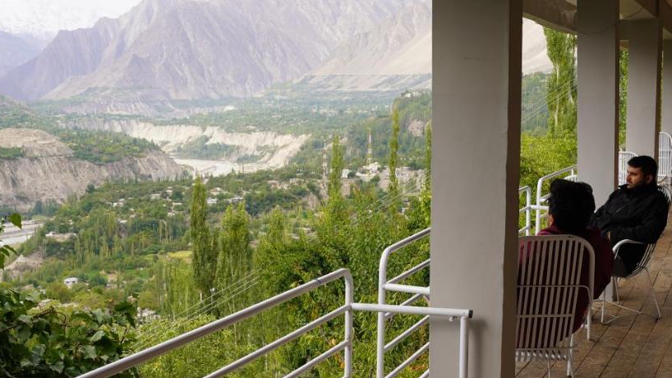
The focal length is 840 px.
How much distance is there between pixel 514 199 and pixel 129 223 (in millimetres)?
38548

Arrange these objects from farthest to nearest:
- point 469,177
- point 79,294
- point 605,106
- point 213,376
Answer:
point 79,294 → point 605,106 → point 469,177 → point 213,376

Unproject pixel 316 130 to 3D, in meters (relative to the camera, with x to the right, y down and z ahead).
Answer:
(-1.30, -3.94, 56.33)

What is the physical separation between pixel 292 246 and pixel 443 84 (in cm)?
2892

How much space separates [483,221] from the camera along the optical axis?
126 inches

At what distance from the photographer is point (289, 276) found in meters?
30.2

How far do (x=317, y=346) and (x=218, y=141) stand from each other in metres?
33.5

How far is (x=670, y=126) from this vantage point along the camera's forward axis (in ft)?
39.8

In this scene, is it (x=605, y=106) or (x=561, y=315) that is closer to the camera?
(x=561, y=315)

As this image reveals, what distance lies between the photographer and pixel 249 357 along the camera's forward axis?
2.71 meters

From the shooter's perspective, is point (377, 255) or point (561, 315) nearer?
point (561, 315)

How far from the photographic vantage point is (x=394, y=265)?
26.4 m

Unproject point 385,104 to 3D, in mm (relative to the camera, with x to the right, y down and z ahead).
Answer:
(3685, -6269, 62678)

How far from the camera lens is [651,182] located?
19.0 feet

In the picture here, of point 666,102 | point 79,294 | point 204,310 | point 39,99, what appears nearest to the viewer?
point 666,102

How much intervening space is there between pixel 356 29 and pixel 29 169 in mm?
47039

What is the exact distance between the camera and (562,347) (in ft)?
12.2

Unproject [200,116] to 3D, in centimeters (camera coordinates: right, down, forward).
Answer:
(-984, -526, 6058)

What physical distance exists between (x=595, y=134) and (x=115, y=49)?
196 ft

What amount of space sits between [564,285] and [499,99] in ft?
3.49

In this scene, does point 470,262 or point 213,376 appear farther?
point 470,262

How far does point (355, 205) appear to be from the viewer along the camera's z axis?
39810mm

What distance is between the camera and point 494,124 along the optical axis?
3.16 meters
